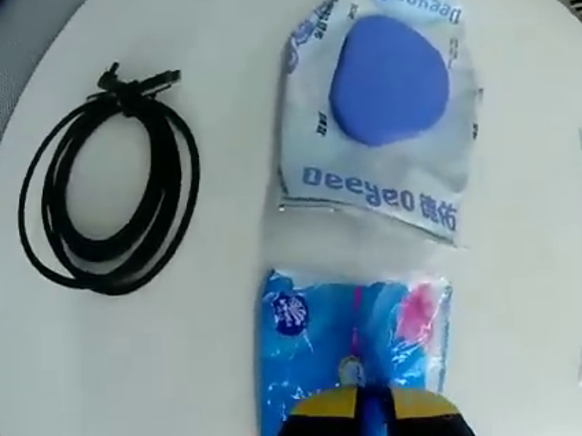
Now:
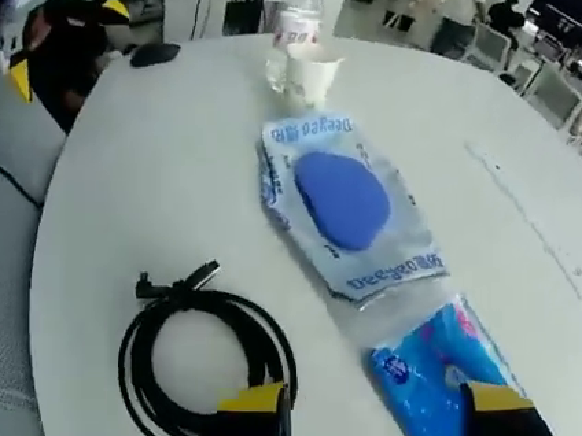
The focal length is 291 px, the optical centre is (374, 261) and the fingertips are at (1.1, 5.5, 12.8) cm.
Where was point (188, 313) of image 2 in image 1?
[128, 120]
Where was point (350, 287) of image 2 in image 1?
[300, 175]
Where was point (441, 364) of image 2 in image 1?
[347, 348]
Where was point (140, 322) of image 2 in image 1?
[82, 112]
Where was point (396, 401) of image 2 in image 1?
[264, 349]
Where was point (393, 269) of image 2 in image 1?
[378, 189]
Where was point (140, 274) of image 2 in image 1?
[113, 64]
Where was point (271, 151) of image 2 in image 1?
out of view
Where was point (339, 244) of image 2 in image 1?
[339, 121]
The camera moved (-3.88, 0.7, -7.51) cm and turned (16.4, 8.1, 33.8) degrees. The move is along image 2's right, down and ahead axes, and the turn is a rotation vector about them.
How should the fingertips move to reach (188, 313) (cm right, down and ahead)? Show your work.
In image 1: (128, 120)
Lens distortion: too large to triangulate
Depth by eye ≈ 16.4 cm
Right of the camera ≈ -12.5 cm
Down from the camera ≈ 3.5 cm
Offset = (right, down, depth) - fingertips = (-12.5, 3.5, 16.4) - (1.1, 5.5, 12.8) = (-13.6, -2.0, 3.6) cm
Between the fingers? no
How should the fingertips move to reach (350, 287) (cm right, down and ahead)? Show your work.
In image 1: (300, 175)
Lens distortion: small
Corrected for the turn = (300, 175) rotated by (-16.4, -8.1, -33.8) degrees = (245, 323)
Shift in x = 245 - 350 = -105 px
Pixels from centre = 245 - 374 = -129 px
Depth = (focal length × move right - pixels from centre × move ahead) / shift = (291 × (-3.88) - (-129) × (-7.51)) / (-105) = (-1129.08 - 968.79) / (-105) = -2097.87 / (-105) = 20.0 cm
Right of the camera = (x - centre x) × depth / focal length = (350 - 374) × 20.0 / 291 = -1.6 cm
Down from the camera = (y - centre y) × depth / focal length = (287 - 261) × 20.0 / 291 = 1.8 cm
Offset = (right, down, depth) - fingertips = (-1.6, 1.8, 20.0) - (1.1, 5.5, 12.8) = (-2.7, -3.7, 7.2) cm
Between the fingers? no
